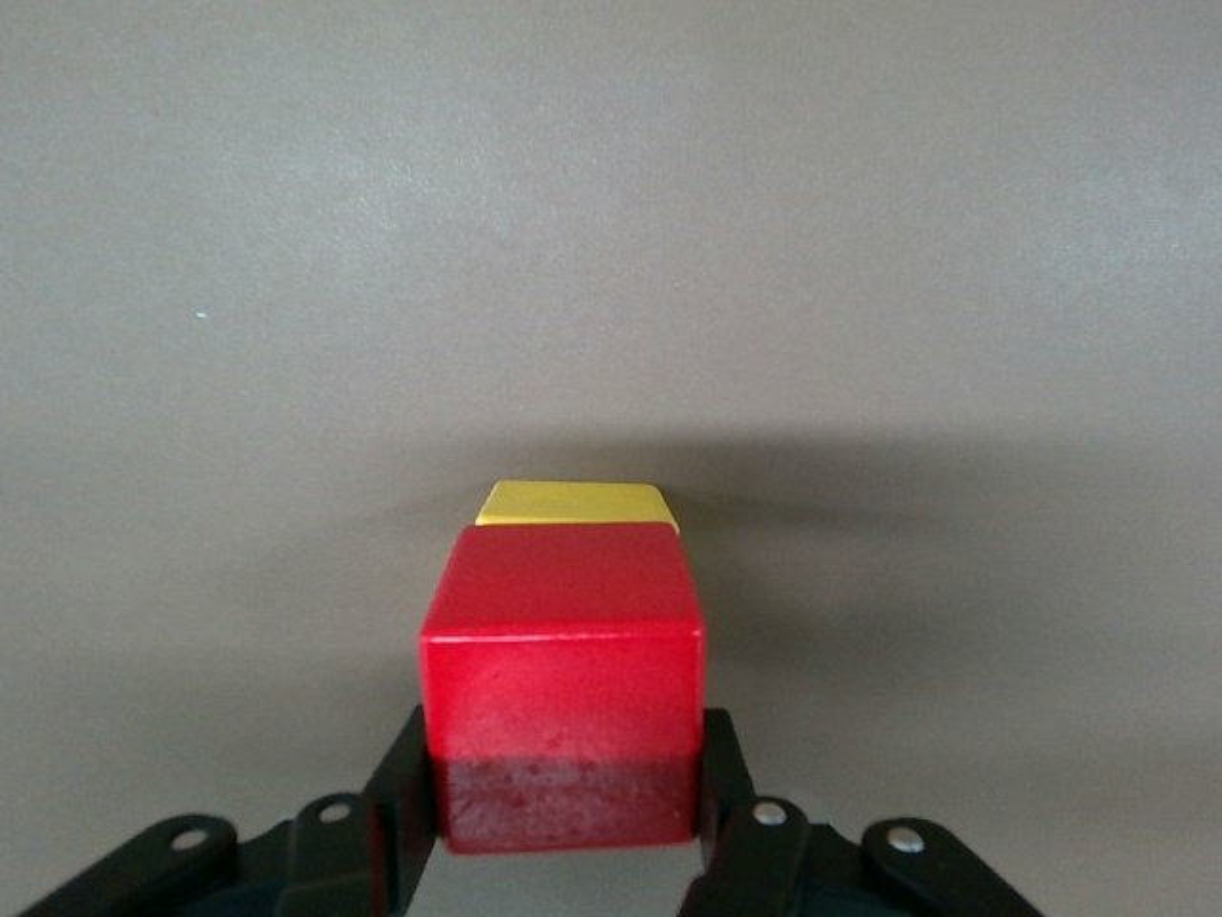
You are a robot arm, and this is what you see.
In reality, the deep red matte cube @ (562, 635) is forty-nine millimetres wide.
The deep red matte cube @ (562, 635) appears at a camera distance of one hundred twenty-seven millimetres.
